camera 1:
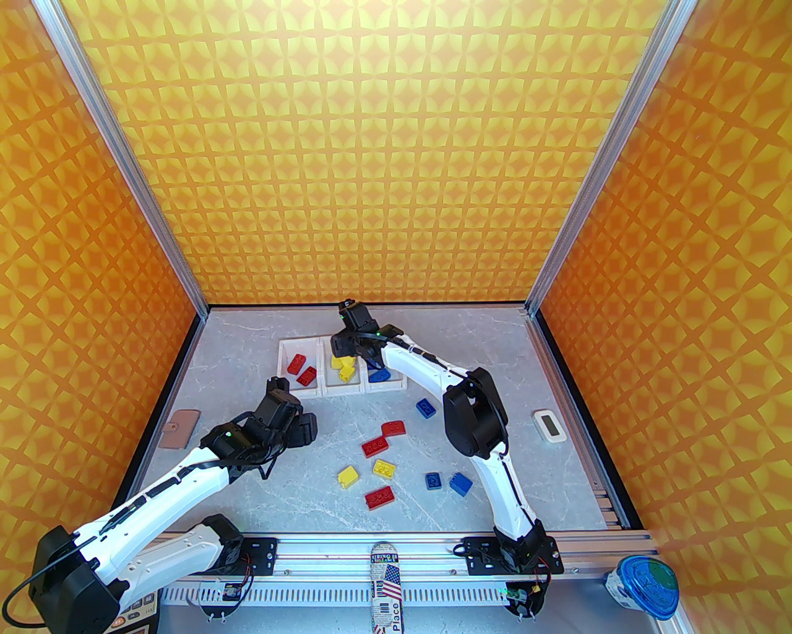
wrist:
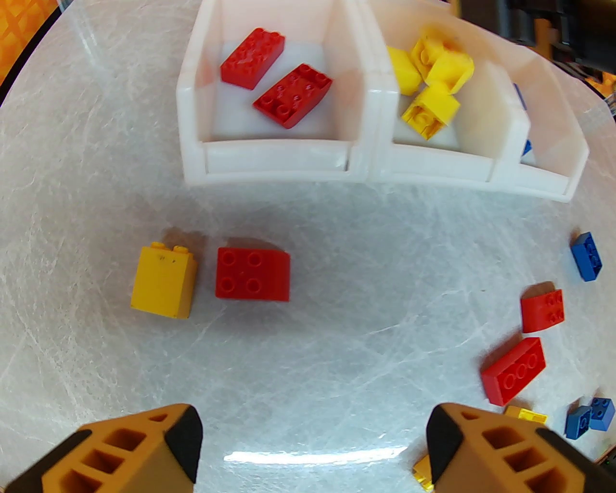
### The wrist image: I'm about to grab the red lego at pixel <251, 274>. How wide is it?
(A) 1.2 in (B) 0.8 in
A

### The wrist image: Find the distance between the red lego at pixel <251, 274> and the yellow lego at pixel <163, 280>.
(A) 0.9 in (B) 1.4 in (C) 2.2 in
C

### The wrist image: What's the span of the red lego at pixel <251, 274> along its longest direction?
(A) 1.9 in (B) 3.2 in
A

